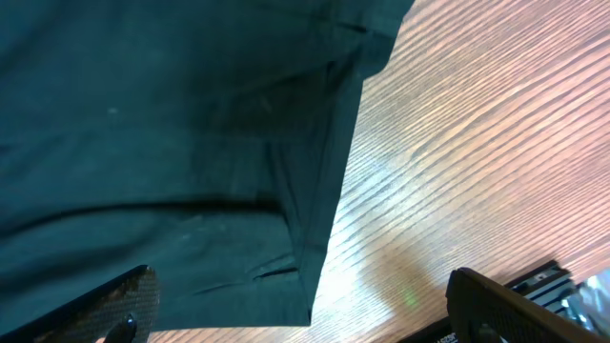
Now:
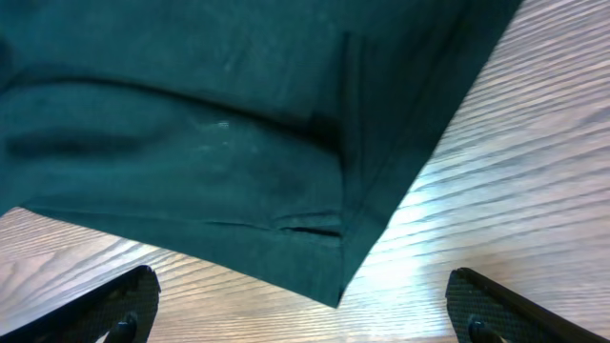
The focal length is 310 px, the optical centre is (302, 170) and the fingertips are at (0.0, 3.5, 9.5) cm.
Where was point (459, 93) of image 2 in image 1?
[343, 158]
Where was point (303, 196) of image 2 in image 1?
[263, 249]
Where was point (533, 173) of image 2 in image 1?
[399, 191]
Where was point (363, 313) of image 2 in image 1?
[330, 324]
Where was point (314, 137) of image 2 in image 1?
[262, 207]
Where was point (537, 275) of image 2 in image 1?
[427, 252]
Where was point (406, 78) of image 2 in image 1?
[310, 157]
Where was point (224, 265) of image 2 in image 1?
[211, 326]
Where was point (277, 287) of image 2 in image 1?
[260, 328]
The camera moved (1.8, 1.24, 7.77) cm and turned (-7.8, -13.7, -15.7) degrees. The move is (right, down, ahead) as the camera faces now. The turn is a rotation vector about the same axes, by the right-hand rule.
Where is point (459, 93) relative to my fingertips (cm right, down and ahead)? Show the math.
Same point in image 1: (343, 158)
Lens distortion: small
Corrected for the turn = (343, 158) rotated by (7.8, 13.7, 15.7) degrees = (431, 137)
Disparity in y = 137 - 93 = 44 px
Pixels from centre = 137 - 170 = -33 px
Depth = (focal length * move down - pixels from centre * move ahead) / disparity = (310 * 1.24 - (-33) * 7.77) / 44 = (384.4 - (-256.41)) / 44 = 640.81 / 44 = 14.6 cm
Right of the camera = (x - centre x) * depth / focal length = (459 - 302) * 14.6 / 310 = 7.4 cm
Down from the camera = (y - centre y) * depth / focal length = (93 - 170) * 14.6 / 310 = -3.6 cm
From the fingertips = (right, down, depth) - fingertips = (7.4, -3.6, 14.6) - (0.0, 3.5, 9.5) = (7.4, -7.1, 5.1) cm
Would closing now pinch that exact spot? no
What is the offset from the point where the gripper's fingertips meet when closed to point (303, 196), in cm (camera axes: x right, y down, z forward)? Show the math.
Same point in image 1: (263, 249)
Lens distortion: small
Corrected for the turn = (263, 249) rotated by (7.8, 13.7, 15.7) degrees = (323, 202)
Disparity in x = 323 - 303 = 20 px
Pixels from centre = 323 - 302 = 21 px
Depth = (focal length * move right - pixels from centre * move ahead) / disparity = (310 * 1.8 - 21 * 7.77) / 20 = (558 - 163.17) / 20 = 394.83 / 20 = 19.7 cm
Right of the camera = (x - centre x) * depth / focal length = (303 - 302) * 19.7 / 310 = 0.1 cm
Down from the camera = (y - centre y) * depth / focal length = (196 - 170) * 19.7 / 310 = 1.7 cm
From the fingertips = (right, down, depth) - fingertips = (0.1, 1.7, 19.7) - (0.0, 3.5, 9.5) = (0.1, -1.8, 10.2) cm
Would closing now pinch that exact spot? no
